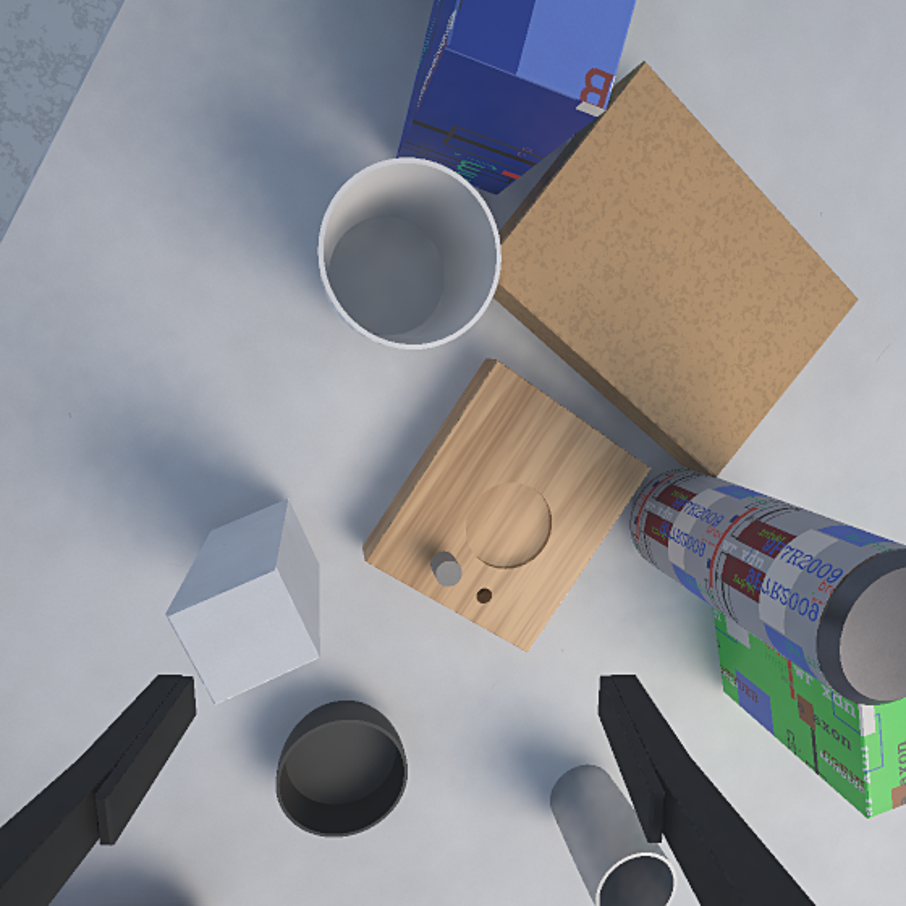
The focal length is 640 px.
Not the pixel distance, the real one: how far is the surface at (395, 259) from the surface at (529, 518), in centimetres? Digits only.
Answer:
13.0
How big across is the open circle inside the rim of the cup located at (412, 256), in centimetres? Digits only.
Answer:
5.5
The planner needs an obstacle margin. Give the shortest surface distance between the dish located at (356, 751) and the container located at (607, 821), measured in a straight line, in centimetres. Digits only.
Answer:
8.7
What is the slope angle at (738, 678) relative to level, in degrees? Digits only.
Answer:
90
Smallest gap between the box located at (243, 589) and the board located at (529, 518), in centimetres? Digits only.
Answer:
2.1
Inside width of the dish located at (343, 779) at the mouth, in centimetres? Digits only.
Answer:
5.6
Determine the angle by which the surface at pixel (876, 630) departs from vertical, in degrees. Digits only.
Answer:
90
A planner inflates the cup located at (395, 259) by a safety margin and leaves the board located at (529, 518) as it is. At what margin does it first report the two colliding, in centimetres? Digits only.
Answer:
3.0
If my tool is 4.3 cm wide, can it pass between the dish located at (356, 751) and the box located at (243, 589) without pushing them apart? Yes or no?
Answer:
Yes
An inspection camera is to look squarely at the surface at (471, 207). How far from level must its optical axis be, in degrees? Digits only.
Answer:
1
